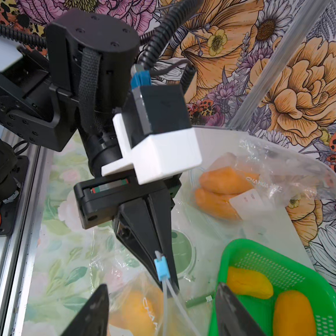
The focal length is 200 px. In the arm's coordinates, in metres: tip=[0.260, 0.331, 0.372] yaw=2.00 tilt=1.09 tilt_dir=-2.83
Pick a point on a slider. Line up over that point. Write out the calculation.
Slider: at (162, 267)
Spot straight below the gripper: (120, 317)
Error right in the picture ≈ 0.011 m
Error up in the picture ≈ 0.022 m
Picture right, in the arm's axes = (cos(yaw), sin(yaw)) = (cos(2.00), sin(2.00)) = (-0.416, 0.909)
Picture up, in the arm's axes = (-sin(yaw), cos(yaw)) = (-0.909, -0.416)
Move = error right · picture right + error up · picture up = 0.011 · (-0.416, 0.909) + 0.022 · (-0.909, -0.416) = (-0.025, 0.001) m
Target = tip + move = (0.260, 0.331) + (-0.025, 0.001) = (0.235, 0.332) m
Length of the move = √((-0.025)² + 0.001²) = 0.025 m
Lined up before the move (within 0.02 m)? 0.025 ≥ 0.02, so no
